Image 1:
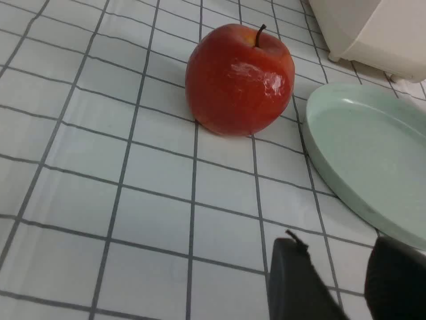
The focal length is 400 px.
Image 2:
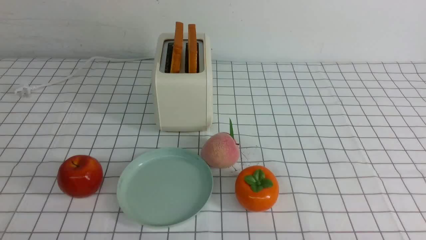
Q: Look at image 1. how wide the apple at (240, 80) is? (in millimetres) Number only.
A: 76
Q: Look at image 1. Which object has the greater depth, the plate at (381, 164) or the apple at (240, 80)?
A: plate
